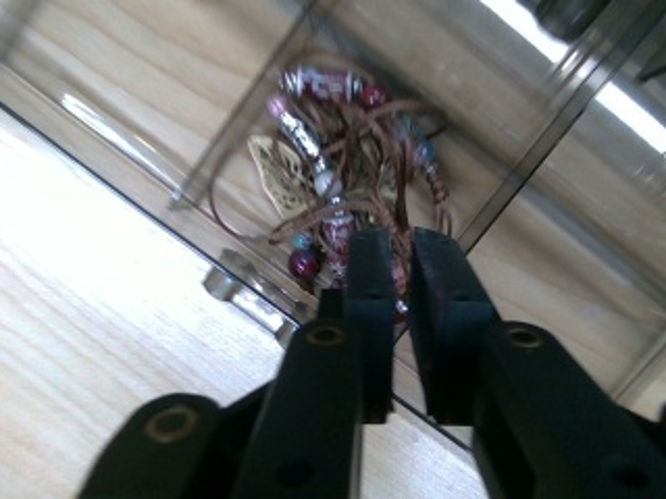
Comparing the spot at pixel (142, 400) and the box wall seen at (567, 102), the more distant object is the spot at pixel (142, 400).
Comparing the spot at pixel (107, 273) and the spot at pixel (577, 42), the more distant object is the spot at pixel (107, 273).
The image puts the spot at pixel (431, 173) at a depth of 5 inches.
